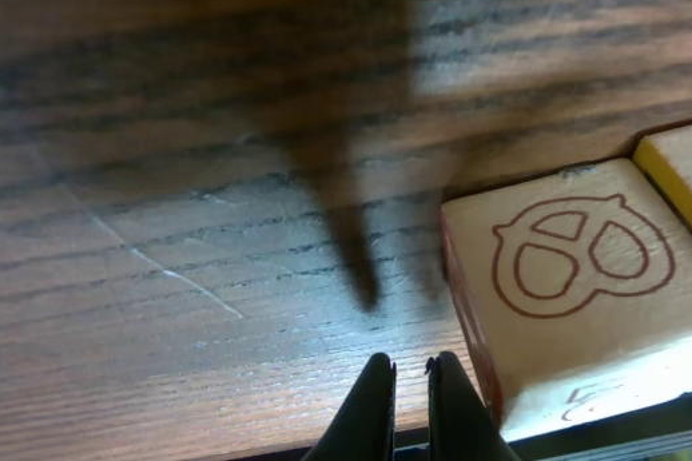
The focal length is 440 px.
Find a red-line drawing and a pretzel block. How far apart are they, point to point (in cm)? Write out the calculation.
Red-line drawing: pixel (607, 218), depth ≈ 6.1 cm
Pretzel block: pixel (607, 321), depth ≈ 5.3 cm
Difference across the image ≈ 1.3 cm
Depth difference = 6.1 - 5.3 = 0.8 cm
Distance = √(difference across the image² + depth difference²) = √(1.3² + 0.8²) = 1.5 cm
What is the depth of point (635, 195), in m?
0.062
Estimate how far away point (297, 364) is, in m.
0.106
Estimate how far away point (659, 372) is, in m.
0.056
